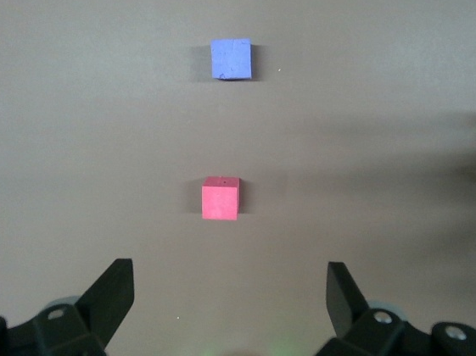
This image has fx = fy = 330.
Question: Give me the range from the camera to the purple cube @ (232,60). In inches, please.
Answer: 20.3

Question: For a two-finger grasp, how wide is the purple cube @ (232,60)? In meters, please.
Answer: 0.065

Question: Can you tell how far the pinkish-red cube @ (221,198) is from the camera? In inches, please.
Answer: 22.0

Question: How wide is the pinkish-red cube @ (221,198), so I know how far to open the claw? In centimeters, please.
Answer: 6.5

